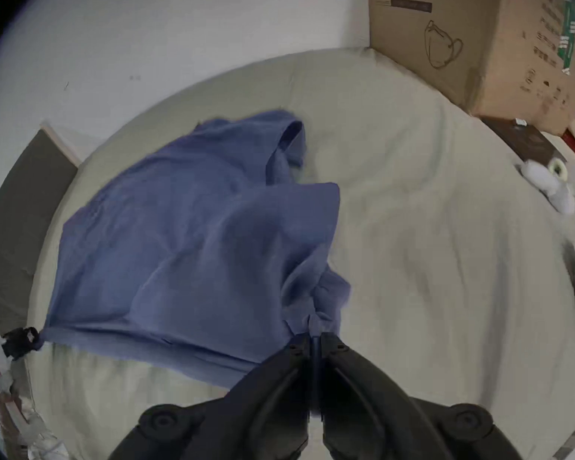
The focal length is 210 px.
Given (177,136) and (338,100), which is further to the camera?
(177,136)

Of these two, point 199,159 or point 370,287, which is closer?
point 370,287

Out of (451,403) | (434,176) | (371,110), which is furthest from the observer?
(371,110)

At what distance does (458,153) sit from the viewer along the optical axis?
218 mm

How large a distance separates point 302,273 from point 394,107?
33.0 centimetres

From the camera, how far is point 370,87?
0.351 m

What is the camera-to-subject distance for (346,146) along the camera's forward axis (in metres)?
0.258

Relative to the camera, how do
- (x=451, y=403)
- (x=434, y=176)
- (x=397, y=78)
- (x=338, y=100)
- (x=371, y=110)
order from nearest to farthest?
(x=451, y=403)
(x=434, y=176)
(x=371, y=110)
(x=338, y=100)
(x=397, y=78)

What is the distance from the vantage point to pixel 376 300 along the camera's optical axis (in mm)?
156

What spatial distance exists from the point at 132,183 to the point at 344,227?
15.80 inches

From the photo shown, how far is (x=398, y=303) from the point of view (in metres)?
0.150

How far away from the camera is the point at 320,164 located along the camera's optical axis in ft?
0.816

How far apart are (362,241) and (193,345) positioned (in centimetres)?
17.7

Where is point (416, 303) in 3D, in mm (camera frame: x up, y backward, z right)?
(-60, -146, 106)

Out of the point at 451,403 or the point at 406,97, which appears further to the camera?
the point at 406,97

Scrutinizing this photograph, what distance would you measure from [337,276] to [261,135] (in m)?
0.219

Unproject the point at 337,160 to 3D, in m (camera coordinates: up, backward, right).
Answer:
(0.086, -0.247, 0.059)

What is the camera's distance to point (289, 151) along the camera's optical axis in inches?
10.36

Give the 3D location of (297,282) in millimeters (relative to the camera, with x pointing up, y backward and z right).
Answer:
(-38, -152, 7)

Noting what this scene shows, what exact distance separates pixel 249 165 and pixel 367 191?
15.0cm

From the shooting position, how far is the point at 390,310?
14.9cm

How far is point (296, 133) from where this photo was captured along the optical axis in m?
0.277

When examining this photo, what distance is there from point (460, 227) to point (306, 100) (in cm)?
33.4
